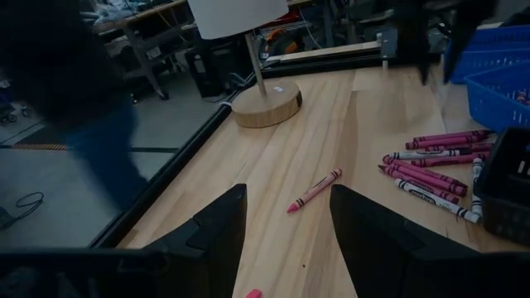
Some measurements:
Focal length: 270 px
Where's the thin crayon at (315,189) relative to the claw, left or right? Should be right.
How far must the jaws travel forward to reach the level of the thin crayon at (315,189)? 19.5 cm.
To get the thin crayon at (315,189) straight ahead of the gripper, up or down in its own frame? Move the gripper down.
